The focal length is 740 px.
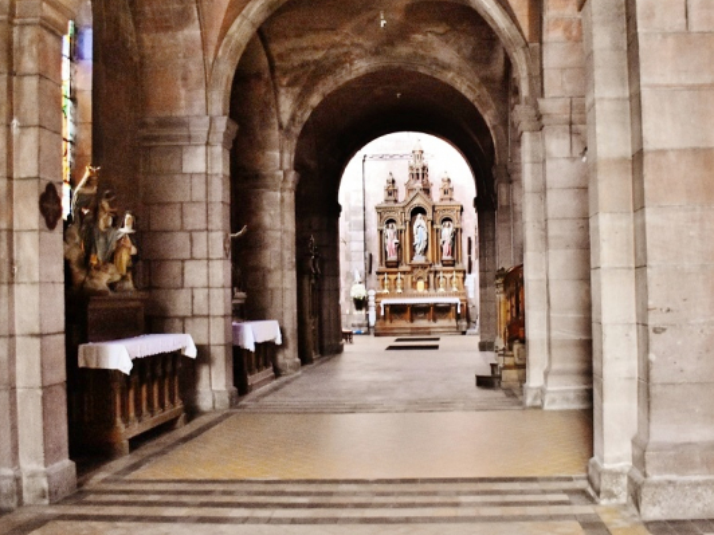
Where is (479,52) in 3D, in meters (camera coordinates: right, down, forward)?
(2.50, -4.36, 14.94)

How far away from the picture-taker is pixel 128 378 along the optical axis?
8050 millimetres

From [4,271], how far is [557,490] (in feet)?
15.4

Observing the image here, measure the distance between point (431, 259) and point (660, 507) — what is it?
74.4ft

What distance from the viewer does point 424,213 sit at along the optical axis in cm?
2802

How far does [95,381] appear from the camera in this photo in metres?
7.77

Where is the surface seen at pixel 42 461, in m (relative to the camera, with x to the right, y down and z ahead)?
(-2.49, 1.54, 6.01)

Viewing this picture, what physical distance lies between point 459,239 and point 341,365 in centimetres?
1226

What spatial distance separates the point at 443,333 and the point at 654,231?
21.7 metres

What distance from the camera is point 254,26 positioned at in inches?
434

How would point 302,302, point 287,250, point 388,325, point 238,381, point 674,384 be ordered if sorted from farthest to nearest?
point 388,325, point 302,302, point 287,250, point 238,381, point 674,384

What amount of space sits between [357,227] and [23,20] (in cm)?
2410

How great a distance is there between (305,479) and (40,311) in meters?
2.58

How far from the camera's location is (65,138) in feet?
33.3

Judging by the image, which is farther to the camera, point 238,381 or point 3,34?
point 238,381

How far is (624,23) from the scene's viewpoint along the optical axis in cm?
557

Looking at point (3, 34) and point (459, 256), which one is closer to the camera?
point (3, 34)

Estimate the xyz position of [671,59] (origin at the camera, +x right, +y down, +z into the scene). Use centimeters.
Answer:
(224, -148, 514)

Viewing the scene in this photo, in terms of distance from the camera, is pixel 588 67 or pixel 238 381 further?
pixel 238 381

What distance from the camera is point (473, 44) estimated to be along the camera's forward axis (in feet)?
48.7

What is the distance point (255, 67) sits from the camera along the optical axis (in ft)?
47.3

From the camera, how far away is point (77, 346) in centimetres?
766

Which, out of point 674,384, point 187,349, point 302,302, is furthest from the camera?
point 302,302
